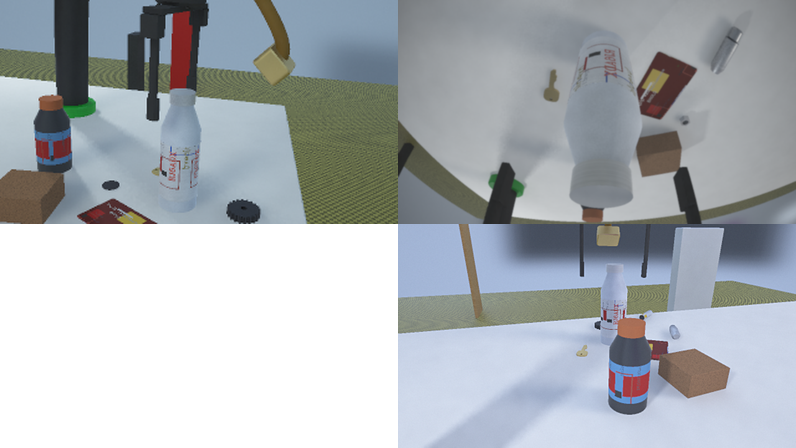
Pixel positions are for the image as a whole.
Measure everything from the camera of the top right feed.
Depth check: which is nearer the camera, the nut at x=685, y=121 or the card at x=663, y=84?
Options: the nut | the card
the card
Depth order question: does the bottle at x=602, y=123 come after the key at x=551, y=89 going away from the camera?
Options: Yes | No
No
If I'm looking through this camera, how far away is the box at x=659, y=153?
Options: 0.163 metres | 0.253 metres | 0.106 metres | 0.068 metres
0.253 metres
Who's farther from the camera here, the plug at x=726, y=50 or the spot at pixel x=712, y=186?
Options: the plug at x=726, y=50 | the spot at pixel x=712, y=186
the spot at pixel x=712, y=186
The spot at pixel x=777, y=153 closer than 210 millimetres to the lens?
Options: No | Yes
No
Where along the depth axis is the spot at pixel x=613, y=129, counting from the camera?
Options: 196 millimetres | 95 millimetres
95 millimetres
